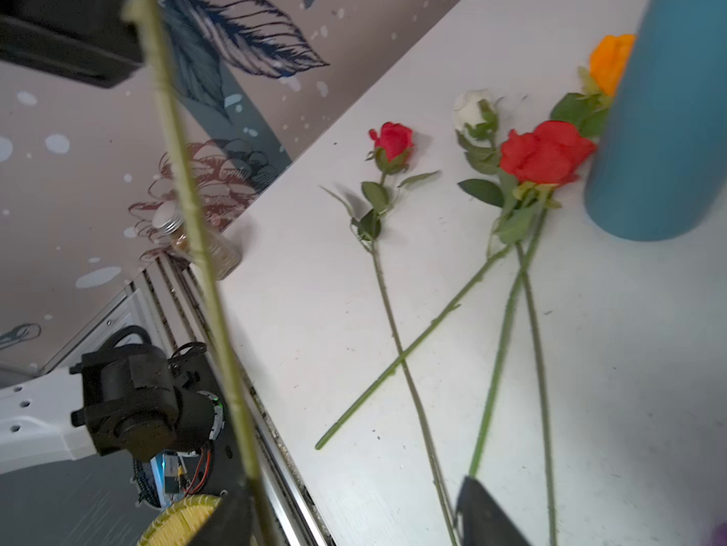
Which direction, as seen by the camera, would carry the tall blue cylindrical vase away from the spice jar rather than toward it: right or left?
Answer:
Right.
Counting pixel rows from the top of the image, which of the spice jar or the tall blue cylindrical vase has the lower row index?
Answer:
The tall blue cylindrical vase.
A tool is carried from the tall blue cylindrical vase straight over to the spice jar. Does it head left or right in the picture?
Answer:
Left.
